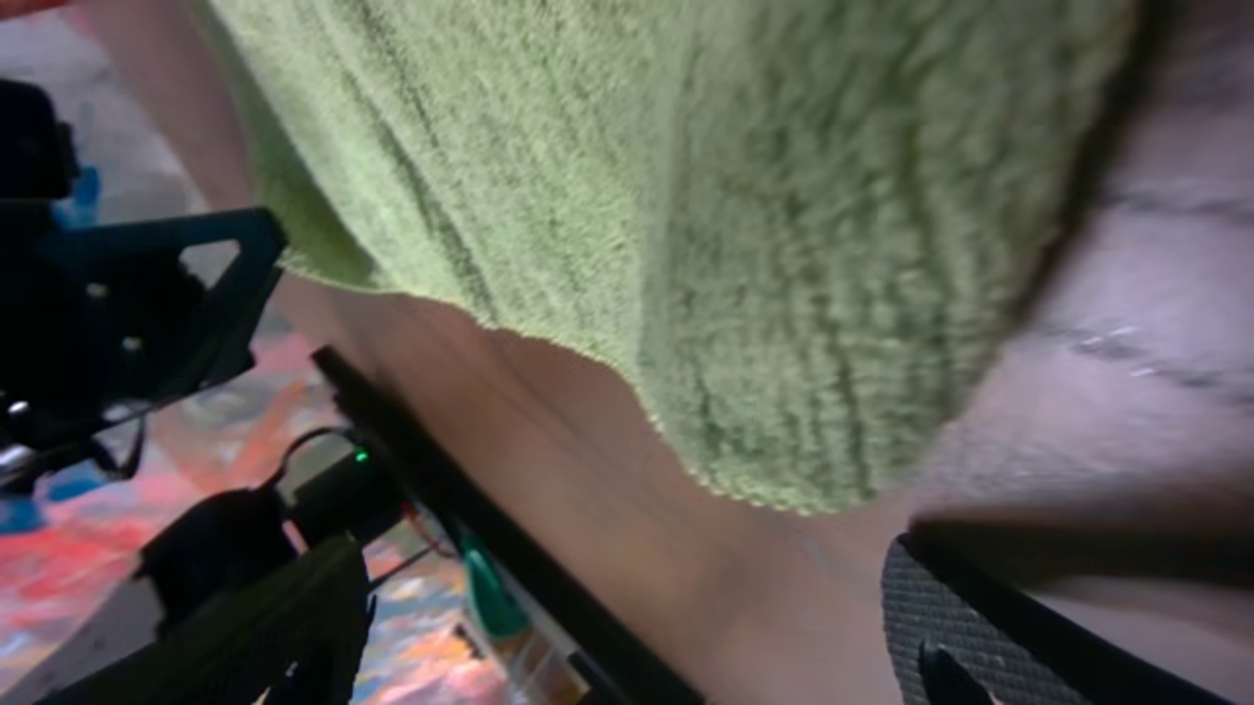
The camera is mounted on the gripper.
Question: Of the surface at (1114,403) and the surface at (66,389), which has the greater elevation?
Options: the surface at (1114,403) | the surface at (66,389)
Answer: the surface at (66,389)

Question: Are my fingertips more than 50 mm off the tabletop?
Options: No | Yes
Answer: No

